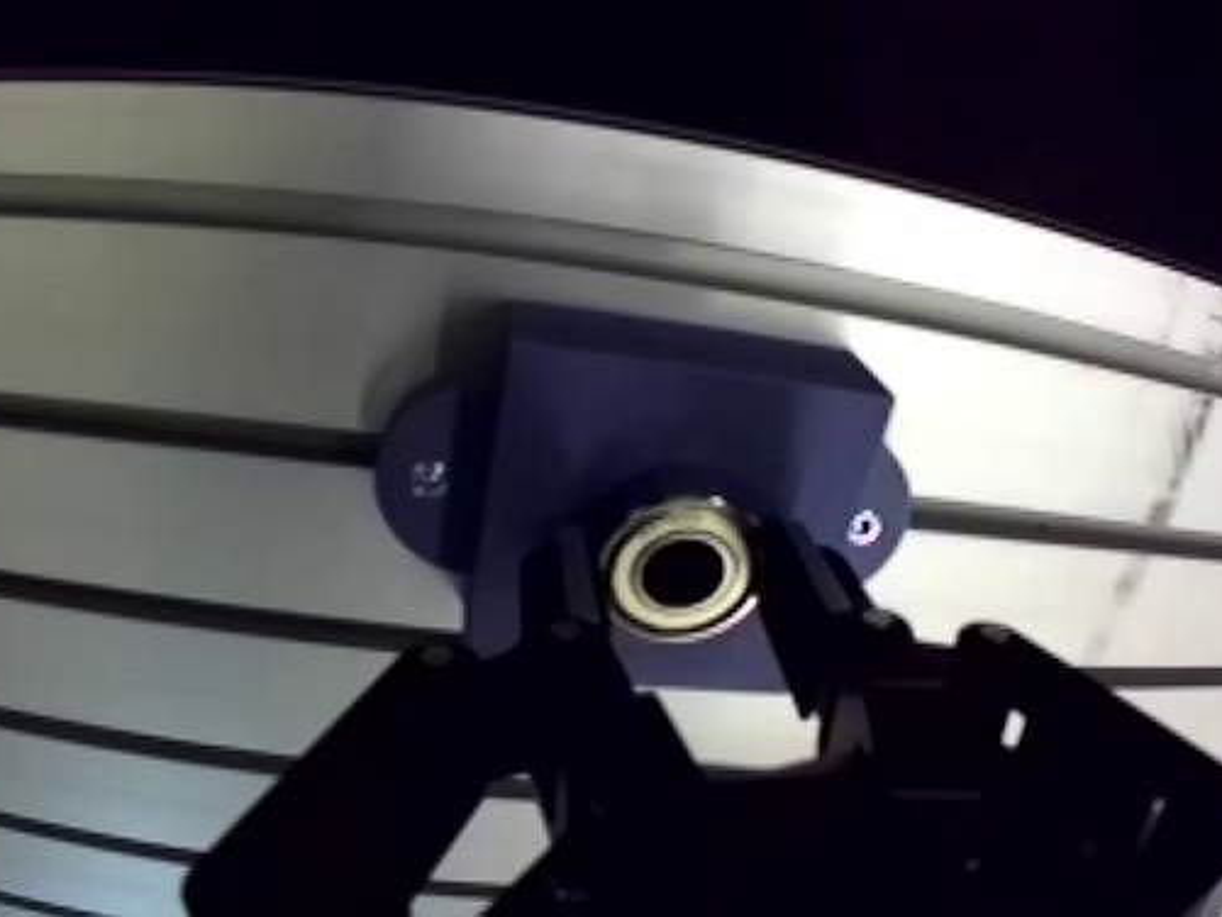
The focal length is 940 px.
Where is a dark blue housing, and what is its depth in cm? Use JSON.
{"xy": [684, 415], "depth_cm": 17.0}
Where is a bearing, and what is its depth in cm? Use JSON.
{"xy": [689, 567], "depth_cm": 17.8}
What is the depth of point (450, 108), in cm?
16.6
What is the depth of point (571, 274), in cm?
18.2
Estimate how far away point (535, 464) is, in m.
0.17
